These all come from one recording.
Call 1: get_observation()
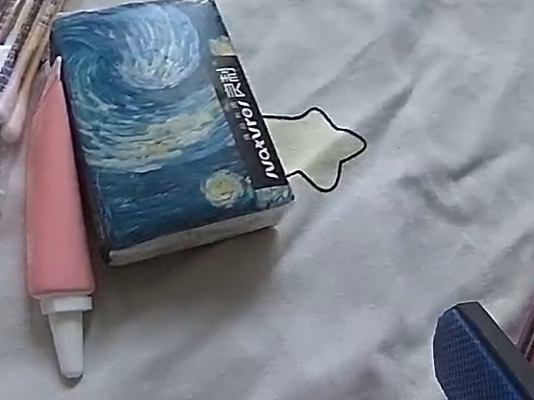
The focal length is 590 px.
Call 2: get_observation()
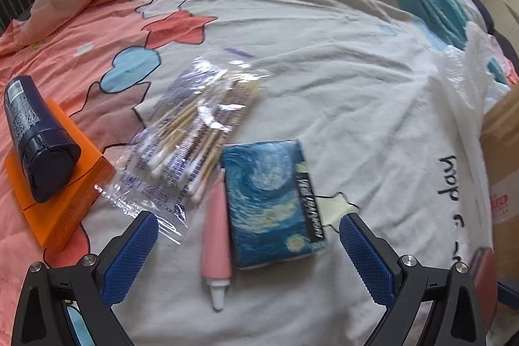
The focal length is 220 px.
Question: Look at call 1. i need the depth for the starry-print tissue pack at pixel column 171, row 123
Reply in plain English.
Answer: The starry-print tissue pack at pixel column 171, row 123 sits 0.137 meters from the camera.

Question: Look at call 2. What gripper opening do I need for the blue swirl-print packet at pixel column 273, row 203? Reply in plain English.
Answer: The real width of the blue swirl-print packet at pixel column 273, row 203 is roughly 0.044 meters.

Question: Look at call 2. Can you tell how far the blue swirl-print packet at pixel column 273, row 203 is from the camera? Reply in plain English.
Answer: The camera's distance to the blue swirl-print packet at pixel column 273, row 203 comes out to 0.104 meters.

